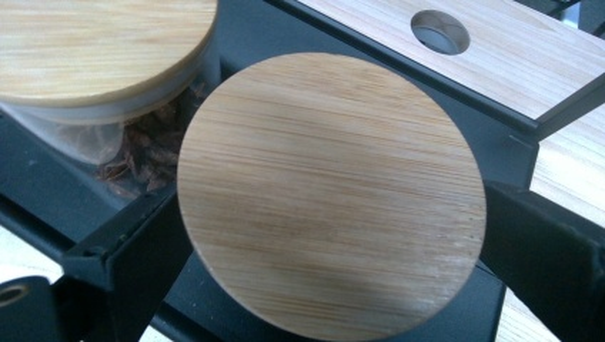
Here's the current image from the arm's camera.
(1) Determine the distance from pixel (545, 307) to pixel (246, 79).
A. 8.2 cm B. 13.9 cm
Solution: A.
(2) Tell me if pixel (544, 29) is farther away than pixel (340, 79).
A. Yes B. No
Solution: A.
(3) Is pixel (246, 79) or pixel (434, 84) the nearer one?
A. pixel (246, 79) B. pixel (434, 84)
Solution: A.
